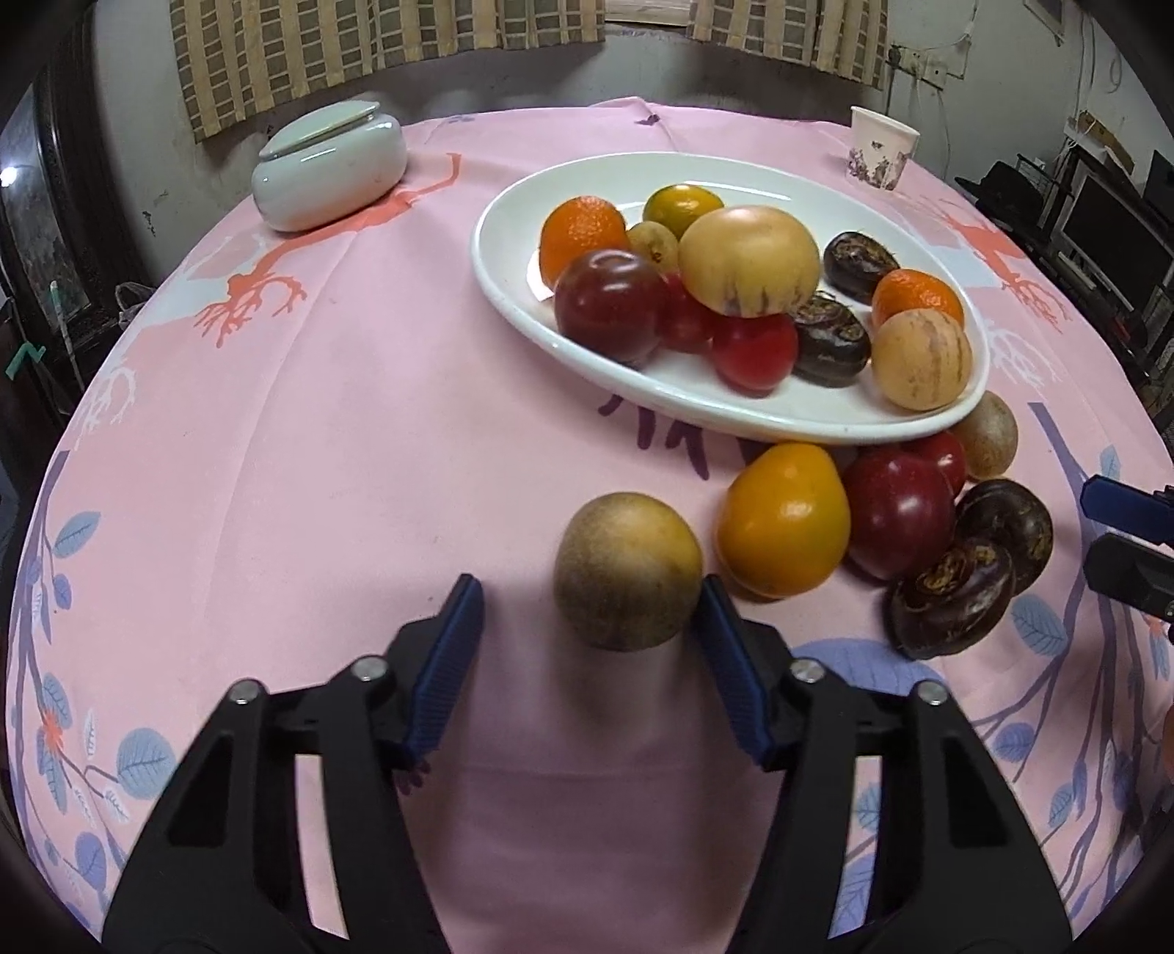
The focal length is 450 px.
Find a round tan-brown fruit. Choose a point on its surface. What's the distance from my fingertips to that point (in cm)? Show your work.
Where the fingertips would meet: pixel (586, 583), depth ≈ 13.1 cm
Round tan-brown fruit: pixel (629, 558), depth ≈ 10.2 cm
Forward = object depth - fingertip depth = 10.2 - 13.1 = -2.9 cm
Right of the fingertips ≈ 1.0 cm
Down from the fingertips ≈ -1.4 cm
Straight-line distance = sqrt(forward^2 + right^2 + down^2) = sqrt((-2.9)^2 + 1.0^2 + (-1.4)^2) = 3.4 cm
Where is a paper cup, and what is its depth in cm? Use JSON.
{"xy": [882, 144], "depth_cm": 26.7}
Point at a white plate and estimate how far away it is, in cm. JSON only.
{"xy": [621, 173], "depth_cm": 24.4}
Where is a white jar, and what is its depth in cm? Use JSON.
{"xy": [336, 160], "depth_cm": 23.5}
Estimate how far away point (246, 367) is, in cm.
17.5
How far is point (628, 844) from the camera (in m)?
0.084
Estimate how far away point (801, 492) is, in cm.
10.4
